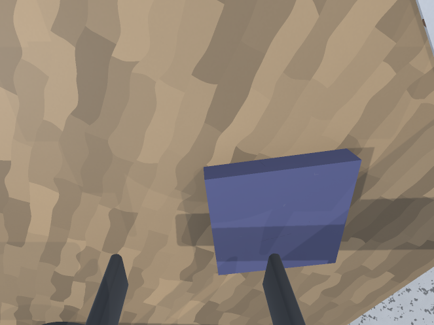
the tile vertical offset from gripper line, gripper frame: Up: 2.0 centimetres.
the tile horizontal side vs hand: Right.
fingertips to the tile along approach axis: 1.2 centimetres.
